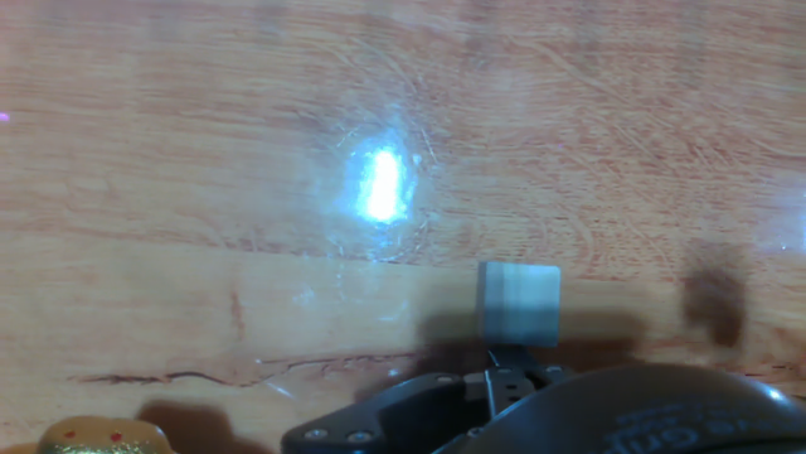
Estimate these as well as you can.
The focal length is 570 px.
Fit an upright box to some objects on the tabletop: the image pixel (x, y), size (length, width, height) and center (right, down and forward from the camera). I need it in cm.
gray block: [516, 303]; [3.2, 3.1, 2.2]; [4.6, 3.0, 22.9] cm

